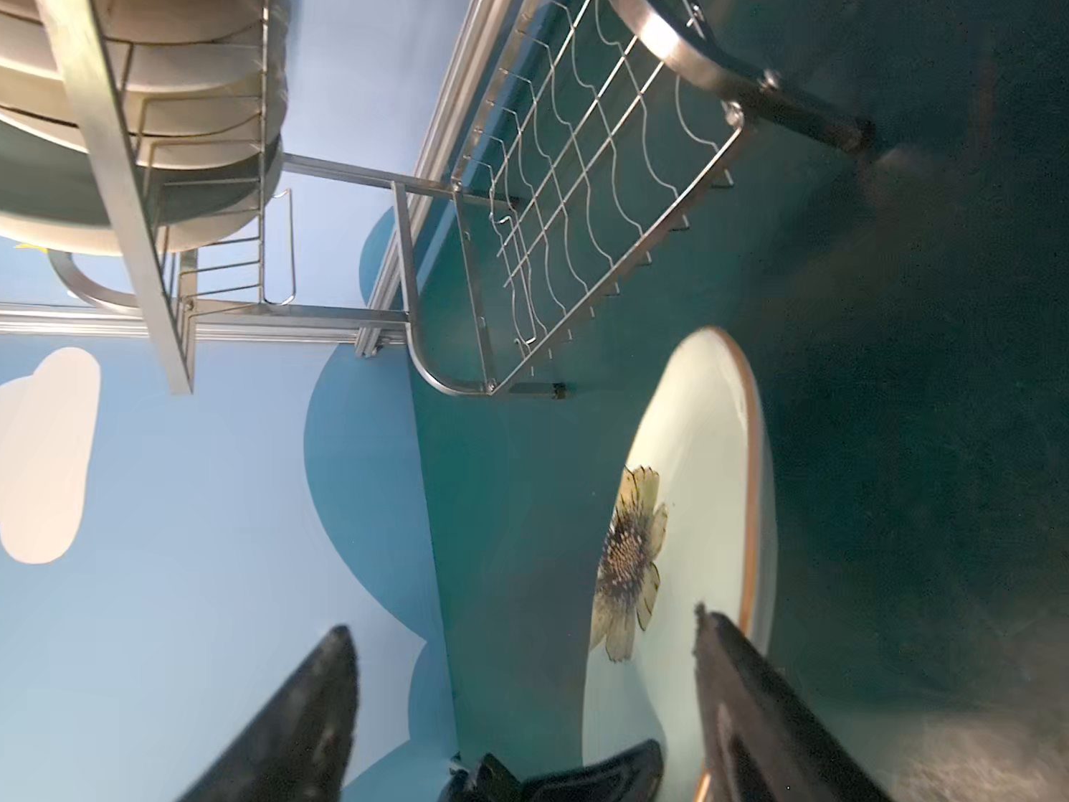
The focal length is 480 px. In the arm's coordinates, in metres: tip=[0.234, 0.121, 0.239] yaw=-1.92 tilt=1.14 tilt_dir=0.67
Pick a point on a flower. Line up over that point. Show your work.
Flower: pixel (626, 575)
Going straight down, the gripper lands at: (1001, 521)
Error right in the image: about -0.093 m
Error up in the image: about -0.030 m
Image right, in the arm's axes = (cos(yaw), sin(yaw)) = (cos(-1.92), sin(-1.92)) = (-0.342, -0.940)
Image up, in the arm's axes = (-sin(yaw), cos(yaw)) = (0.940, -0.342)
Move = error right * image right + error up * image up = -0.093 * (-0.342, -0.940) + (-0.030) * (0.940, -0.342) = (0.004, 0.098) m
Target = tip + move = (0.234, 0.121) + (0.004, 0.098) = (0.238, 0.219) m
Distance to move = sqrt(0.004^2 + 0.098^2) = 0.098 m
Lined up before moving (within 0.02 m)? 0.098 >= 0.02, so no
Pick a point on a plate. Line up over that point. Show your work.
Plate: pixel (688, 408)
Going straight down, the gripper lands at: (1001, 521)
Error right in the image: about -0.052 m
Error up in the image: about 0.045 m
Image right, in the arm's axes = (cos(yaw), sin(yaw)) = (cos(-1.92), sin(-1.92)) = (-0.342, -0.940)
Image up, in the arm's axes = (-sin(yaw), cos(yaw)) = (0.940, -0.342)
Move = error right * image right + error up * image up = -0.052 * (-0.342, -0.940) + 0.045 * (0.940, -0.342) = (0.060, 0.033) m
Target = tip + move = (0.234, 0.121) + (0.060, 0.033) = (0.294, 0.154) m
Distance to move = sqrt(0.060^2 + 0.033^2) = 0.068 m
Lined up before moving (within 0.02 m)? 0.068 >= 0.02, so no
